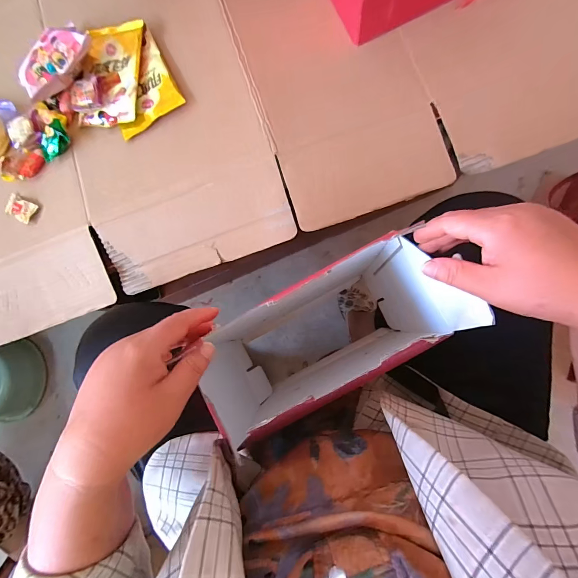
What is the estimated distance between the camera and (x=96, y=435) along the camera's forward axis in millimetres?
215

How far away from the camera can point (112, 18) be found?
50.2cm

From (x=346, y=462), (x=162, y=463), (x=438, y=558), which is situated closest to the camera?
(x=438, y=558)

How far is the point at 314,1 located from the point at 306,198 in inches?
11.65

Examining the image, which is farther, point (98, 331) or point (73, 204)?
point (73, 204)

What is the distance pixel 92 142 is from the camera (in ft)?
1.542

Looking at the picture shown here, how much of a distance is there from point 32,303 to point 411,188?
1.895ft

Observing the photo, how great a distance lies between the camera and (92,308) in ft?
1.550

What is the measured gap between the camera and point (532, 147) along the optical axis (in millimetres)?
408

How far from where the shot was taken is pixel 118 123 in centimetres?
46.1

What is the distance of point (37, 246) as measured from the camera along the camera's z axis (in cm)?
46.6

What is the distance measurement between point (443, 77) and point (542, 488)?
1.572ft

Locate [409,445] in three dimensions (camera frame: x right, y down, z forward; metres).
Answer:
(0.093, 0.120, 0.243)

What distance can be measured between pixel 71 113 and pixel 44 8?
0.222 m

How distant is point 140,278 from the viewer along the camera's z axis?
469 millimetres

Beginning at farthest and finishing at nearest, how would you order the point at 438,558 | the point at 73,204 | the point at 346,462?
the point at 73,204 → the point at 346,462 → the point at 438,558

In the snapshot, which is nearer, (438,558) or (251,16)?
(438,558)

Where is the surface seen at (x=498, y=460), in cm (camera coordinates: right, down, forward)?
(15.9, 13.0, 23.9)

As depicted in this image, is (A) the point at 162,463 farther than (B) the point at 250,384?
No

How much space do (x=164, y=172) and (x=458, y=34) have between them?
0.450 meters

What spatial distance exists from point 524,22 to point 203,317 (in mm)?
567

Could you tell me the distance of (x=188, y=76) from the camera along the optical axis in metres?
0.458

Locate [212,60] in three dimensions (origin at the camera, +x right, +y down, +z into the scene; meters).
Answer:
(-0.111, -0.332, 0.458)
